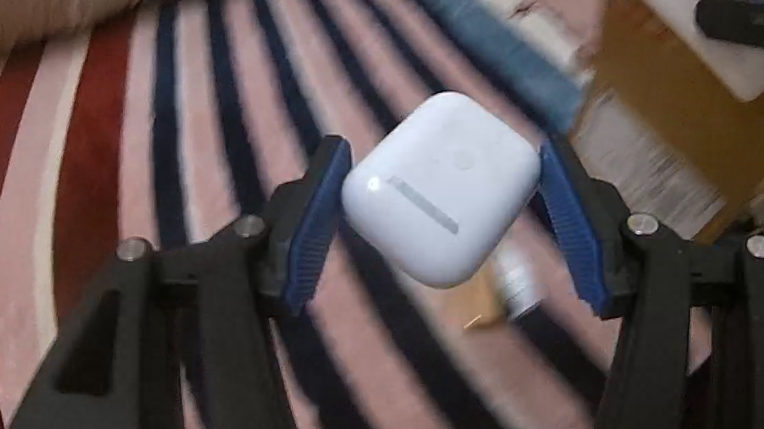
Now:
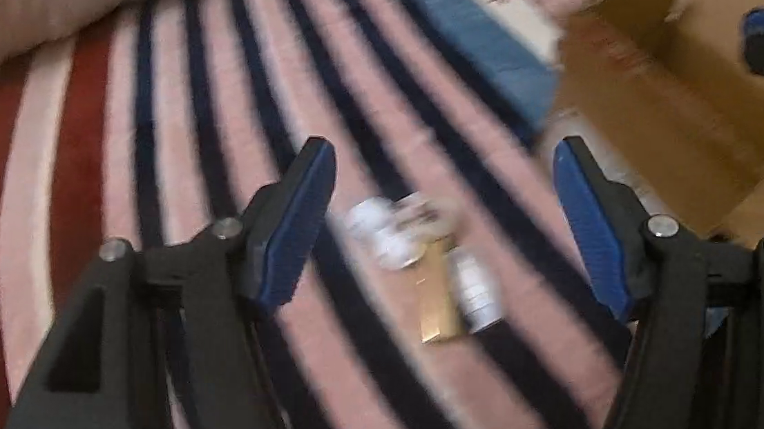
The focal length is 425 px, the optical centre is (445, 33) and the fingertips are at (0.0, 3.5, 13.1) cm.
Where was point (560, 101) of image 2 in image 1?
[585, 105]
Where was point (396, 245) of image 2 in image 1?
[426, 237]
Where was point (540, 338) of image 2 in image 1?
[577, 325]
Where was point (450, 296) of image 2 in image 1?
[489, 281]
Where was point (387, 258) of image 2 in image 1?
[419, 250]
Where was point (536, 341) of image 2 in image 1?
[574, 327]
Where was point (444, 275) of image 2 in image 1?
[482, 261]
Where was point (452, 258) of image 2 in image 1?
[490, 243]
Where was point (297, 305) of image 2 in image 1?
[327, 295]
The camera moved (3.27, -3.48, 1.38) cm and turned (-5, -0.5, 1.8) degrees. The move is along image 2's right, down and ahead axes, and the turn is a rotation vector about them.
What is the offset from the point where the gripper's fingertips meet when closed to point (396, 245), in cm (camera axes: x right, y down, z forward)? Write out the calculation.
In image 1: (426, 237)
Lens distortion: too large to triangulate
Estimated depth ≈ 27.6 cm
Right of the camera ≈ -3.6 cm
Down from the camera ≈ 15.2 cm
From the fingertips = (right, down, depth) − fingertips = (-3.6, 15.2, 27.6) − (0.0, 3.5, 13.1) = (-3.6, 11.7, 14.5) cm
Is that point where the fingertips would close? no
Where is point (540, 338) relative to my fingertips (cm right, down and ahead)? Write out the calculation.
In image 1: (577, 325)
Lens distortion: too large to triangulate
Estimated depth ≈ 23.0 cm
Right of the camera ≈ 6.5 cm
Down from the camera ≈ 21.0 cm
From the fingertips = (right, down, depth) − fingertips = (6.5, 21.0, 23.0) − (0.0, 3.5, 13.1) = (6.5, 17.5, 9.9) cm
Is that point where the fingertips would close? no
